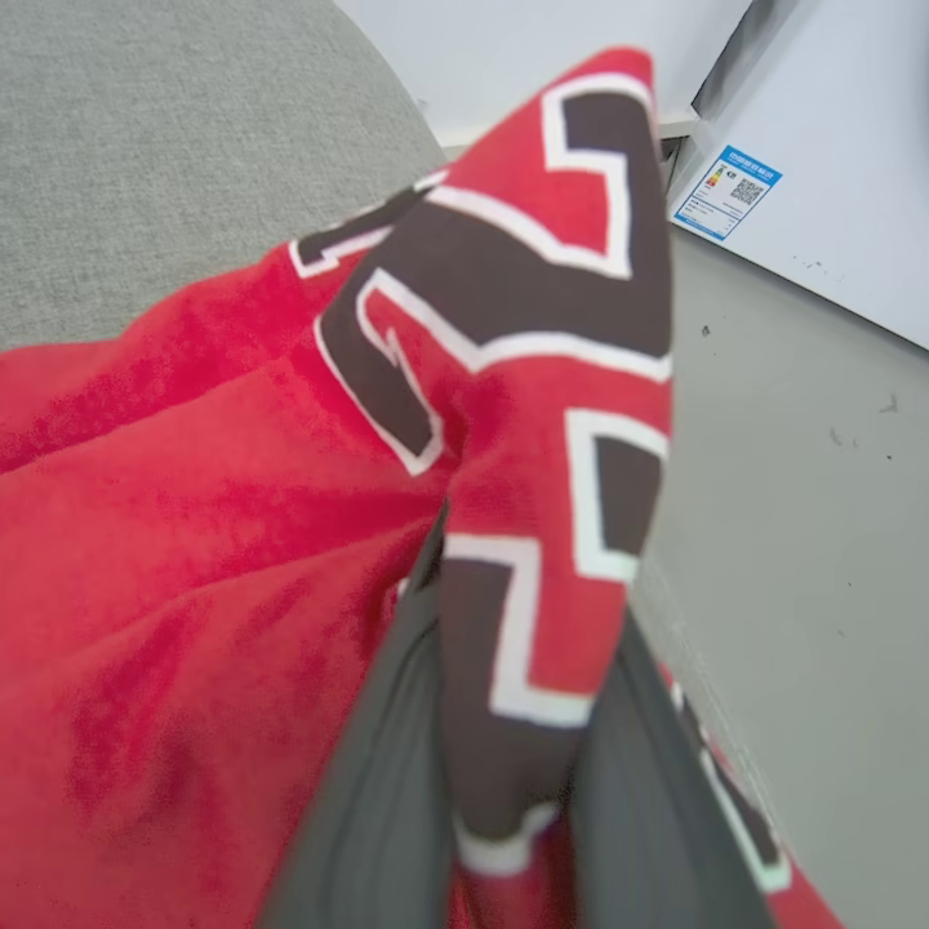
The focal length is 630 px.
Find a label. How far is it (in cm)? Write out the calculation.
Position in the image: (737, 182)
Edges: (699, 228), (754, 160)
Apparent span = √((754 - 699)² + (228 - 160)²) = 87 px
Physical span ≈ 9.8 cm
Depth = focal length × physical span / apparent span = 630 × 9.8 / 87 = 71.0 cm
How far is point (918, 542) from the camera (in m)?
0.65
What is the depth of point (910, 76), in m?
0.57
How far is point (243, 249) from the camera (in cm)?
19.4
